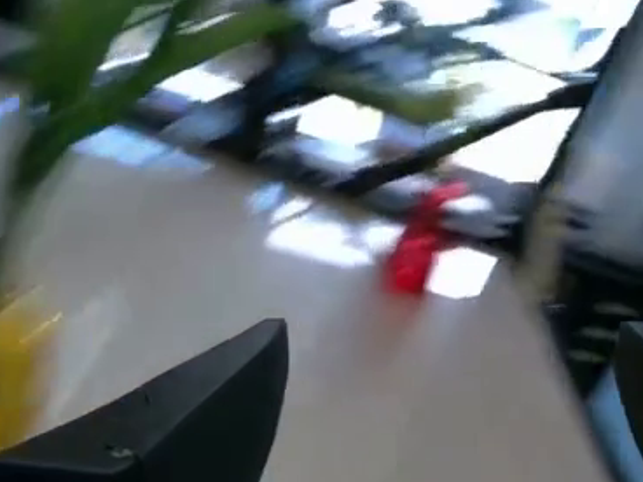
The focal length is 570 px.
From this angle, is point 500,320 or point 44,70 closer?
point 44,70

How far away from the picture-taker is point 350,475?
1.165ft

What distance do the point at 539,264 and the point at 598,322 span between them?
0.644ft

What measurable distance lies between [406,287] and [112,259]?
0.28 m

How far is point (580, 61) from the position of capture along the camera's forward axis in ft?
2.14

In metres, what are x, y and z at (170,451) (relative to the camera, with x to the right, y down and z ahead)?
(-0.017, 0.024, 0.066)

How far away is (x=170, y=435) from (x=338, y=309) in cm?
45.1

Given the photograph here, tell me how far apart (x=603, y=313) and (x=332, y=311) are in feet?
1.60

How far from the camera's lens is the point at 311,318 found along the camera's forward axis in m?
0.49

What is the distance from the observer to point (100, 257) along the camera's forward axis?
18.91 inches

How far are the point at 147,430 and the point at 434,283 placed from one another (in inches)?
22.34

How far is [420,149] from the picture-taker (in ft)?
2.38

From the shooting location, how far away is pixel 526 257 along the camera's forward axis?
0.72 metres

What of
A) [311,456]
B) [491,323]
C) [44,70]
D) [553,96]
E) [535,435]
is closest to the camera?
[44,70]

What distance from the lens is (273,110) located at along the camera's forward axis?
735 mm

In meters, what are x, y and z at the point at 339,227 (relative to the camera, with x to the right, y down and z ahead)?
(0.024, -0.015, 0.661)

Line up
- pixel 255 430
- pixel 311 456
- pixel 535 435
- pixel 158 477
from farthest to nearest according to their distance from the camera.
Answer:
pixel 535 435 > pixel 311 456 > pixel 255 430 > pixel 158 477

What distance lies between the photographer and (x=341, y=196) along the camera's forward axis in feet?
2.44

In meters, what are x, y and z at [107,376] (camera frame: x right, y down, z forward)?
(-0.132, 0.085, 0.374)

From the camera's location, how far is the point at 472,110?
0.70m

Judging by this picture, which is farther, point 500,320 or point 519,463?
point 500,320

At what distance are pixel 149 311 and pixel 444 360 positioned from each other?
0.813 feet

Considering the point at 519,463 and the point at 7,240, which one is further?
the point at 519,463
